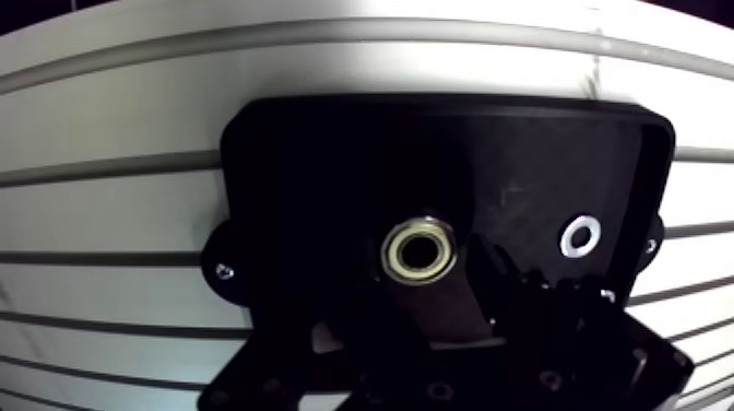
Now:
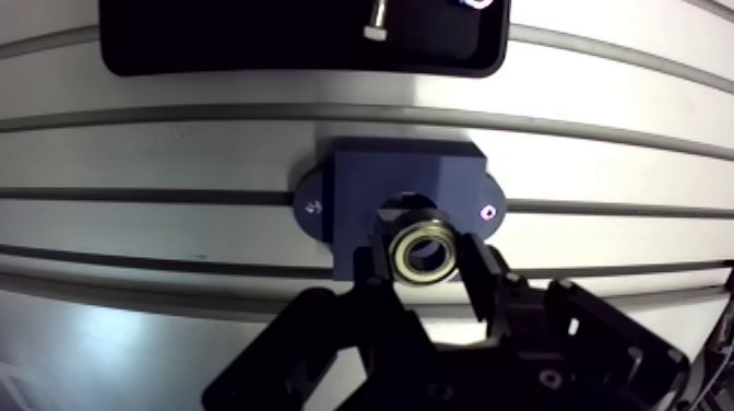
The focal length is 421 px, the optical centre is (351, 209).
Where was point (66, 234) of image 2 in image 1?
out of view
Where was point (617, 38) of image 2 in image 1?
[688, 282]
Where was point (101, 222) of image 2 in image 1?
out of view
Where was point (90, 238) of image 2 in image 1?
out of view
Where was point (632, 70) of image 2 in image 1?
[692, 297]
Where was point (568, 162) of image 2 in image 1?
hidden
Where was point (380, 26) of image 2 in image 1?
hidden
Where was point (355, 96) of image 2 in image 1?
hidden
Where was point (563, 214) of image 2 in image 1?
hidden
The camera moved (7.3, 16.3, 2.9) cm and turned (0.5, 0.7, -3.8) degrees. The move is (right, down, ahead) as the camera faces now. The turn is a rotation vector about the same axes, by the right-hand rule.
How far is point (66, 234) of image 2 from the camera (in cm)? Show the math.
Match in image 1: out of view, so can't triangulate
Depth by eye ~ 24.2 cm
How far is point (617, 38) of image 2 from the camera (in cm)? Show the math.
Match in image 1: (688, 282)
Lens distortion: too large to triangulate
Depth by eye ~ 18.7 cm
